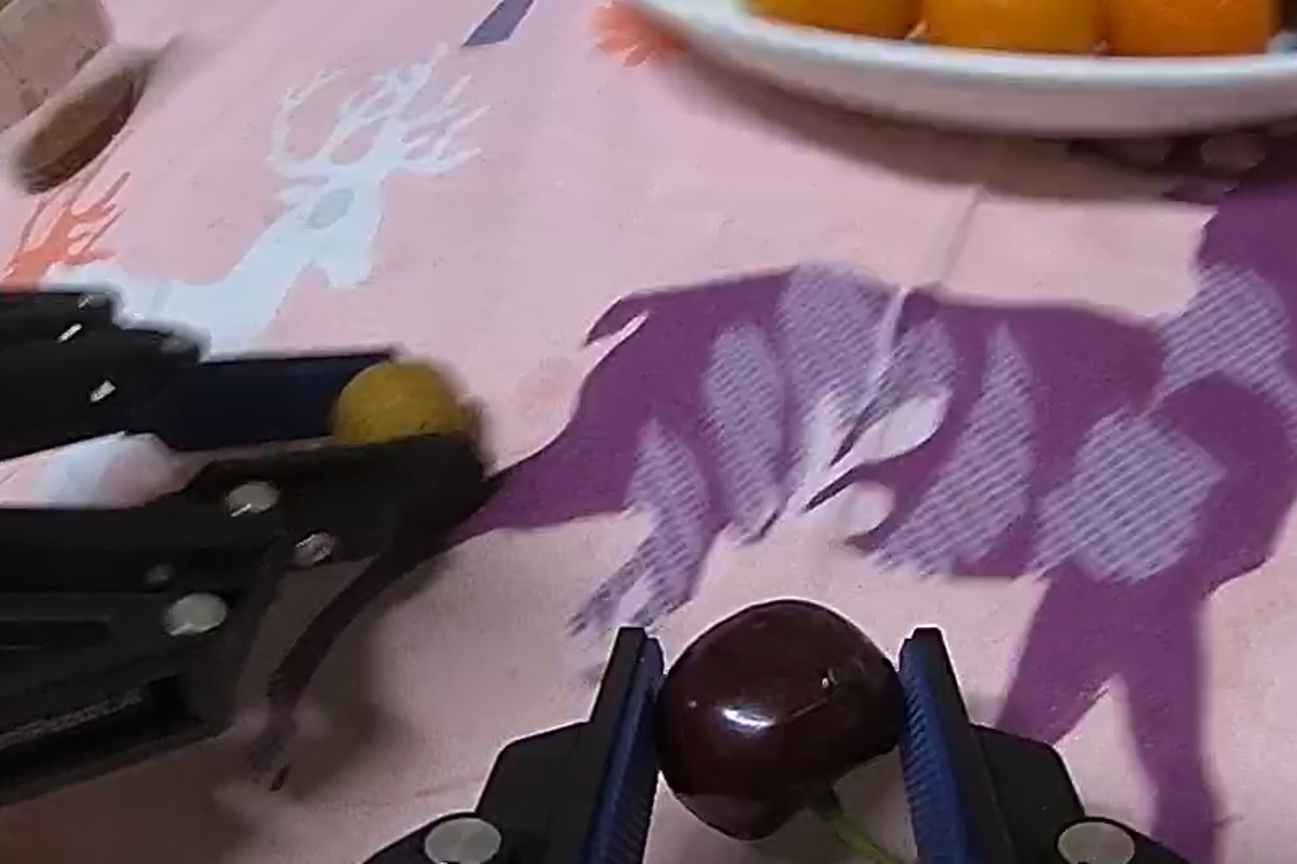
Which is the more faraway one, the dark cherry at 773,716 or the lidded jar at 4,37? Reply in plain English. Ranking the dark cherry at 773,716 and the lidded jar at 4,37 by depth, the farther comes out as the lidded jar.
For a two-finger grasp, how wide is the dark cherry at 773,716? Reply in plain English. A grasp on the dark cherry at 773,716 requires a jaw opening of about 1.1 inches.
